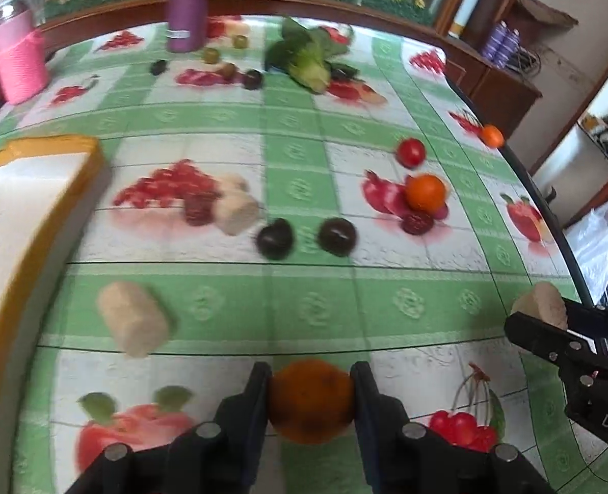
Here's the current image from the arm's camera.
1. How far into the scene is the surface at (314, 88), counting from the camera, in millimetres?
342 millimetres.
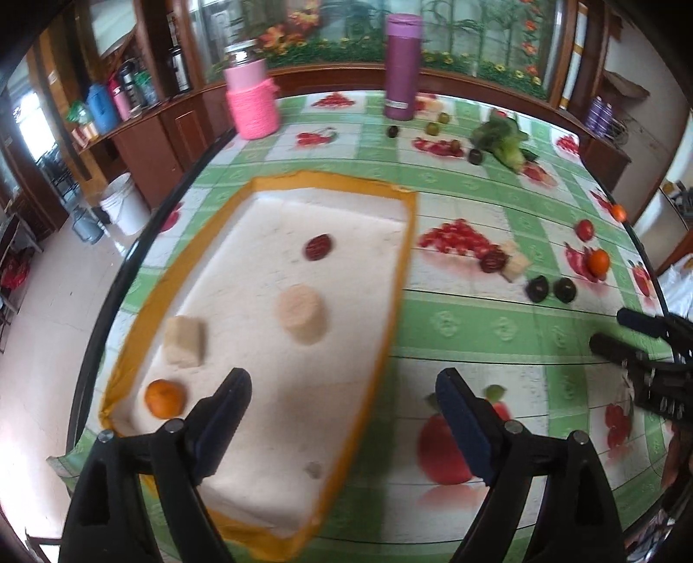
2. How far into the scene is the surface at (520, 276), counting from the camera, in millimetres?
225 millimetres.
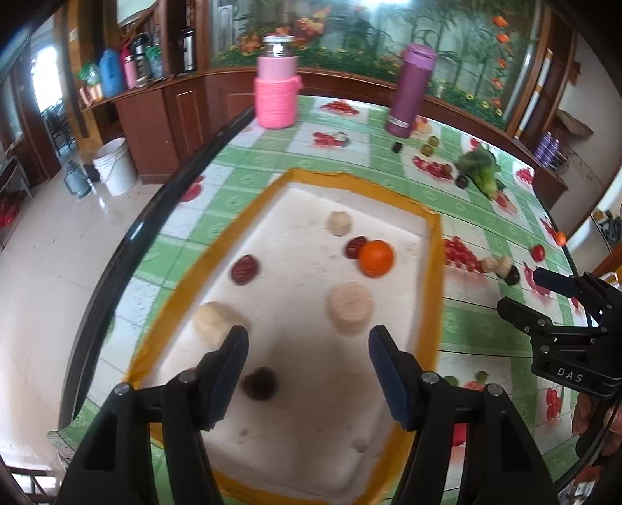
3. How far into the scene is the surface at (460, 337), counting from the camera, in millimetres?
199 millimetres.
